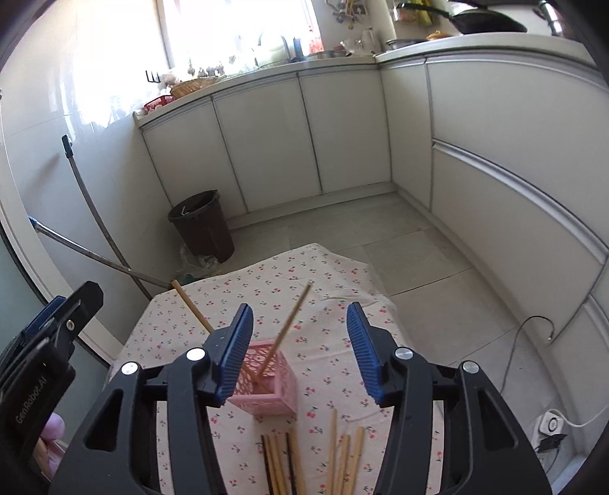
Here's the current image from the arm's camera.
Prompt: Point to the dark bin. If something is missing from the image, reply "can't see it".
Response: [202, 225]

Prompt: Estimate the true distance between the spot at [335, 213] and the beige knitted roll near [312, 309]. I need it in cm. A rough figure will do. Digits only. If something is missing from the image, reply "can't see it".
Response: can't see it

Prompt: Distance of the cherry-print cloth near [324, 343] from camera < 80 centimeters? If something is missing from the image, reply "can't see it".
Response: yes

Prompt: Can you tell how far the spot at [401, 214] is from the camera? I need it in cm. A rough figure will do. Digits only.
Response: 108

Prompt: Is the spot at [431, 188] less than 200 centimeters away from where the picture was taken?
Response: yes

